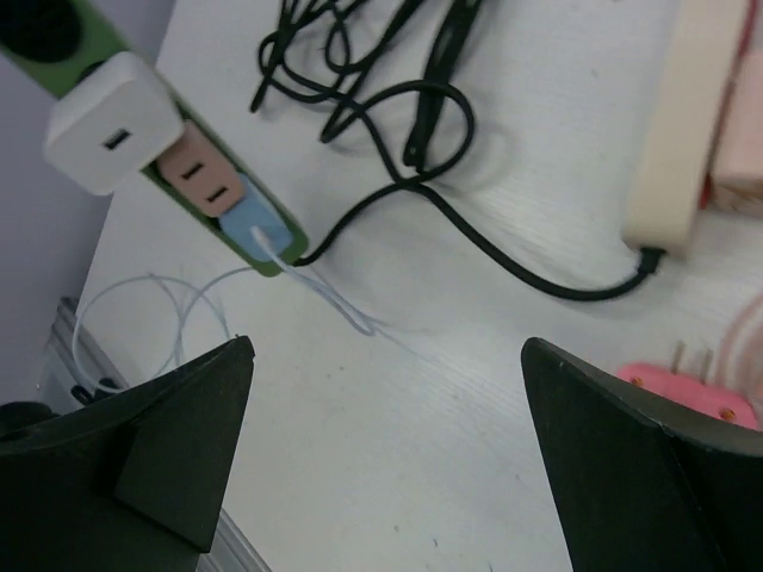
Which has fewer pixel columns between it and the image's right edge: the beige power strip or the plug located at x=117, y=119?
the beige power strip
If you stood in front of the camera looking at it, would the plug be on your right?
yes
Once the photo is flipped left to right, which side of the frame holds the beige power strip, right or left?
left
